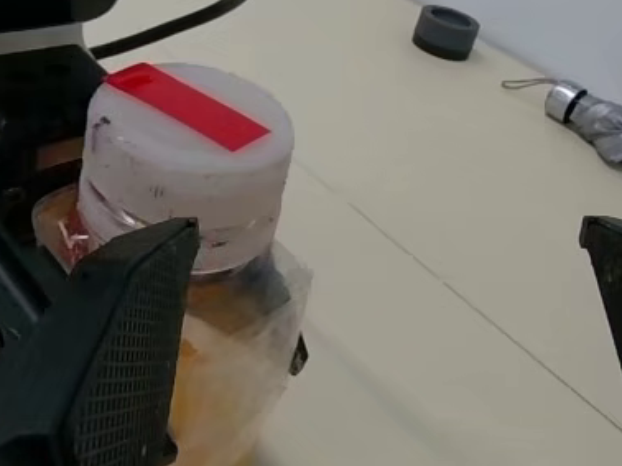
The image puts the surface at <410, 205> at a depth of 42.3 cm.
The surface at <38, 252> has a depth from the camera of 14.4 cm.
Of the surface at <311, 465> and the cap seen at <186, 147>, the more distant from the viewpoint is the surface at <311, 465>.
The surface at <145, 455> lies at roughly 8.0 cm from the camera.
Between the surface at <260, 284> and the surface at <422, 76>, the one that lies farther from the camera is the surface at <422, 76>.
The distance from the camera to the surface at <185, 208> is 11.9 cm.
